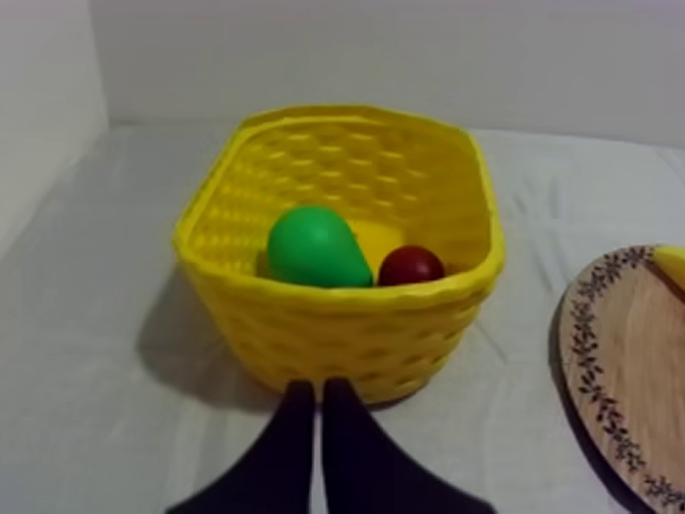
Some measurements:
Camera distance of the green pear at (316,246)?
33.3 cm.
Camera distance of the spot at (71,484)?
25.7 cm.
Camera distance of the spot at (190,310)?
37.8 cm.
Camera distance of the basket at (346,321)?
24.6 cm.
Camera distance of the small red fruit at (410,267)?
33.7 cm.
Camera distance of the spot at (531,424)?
30.1 cm.
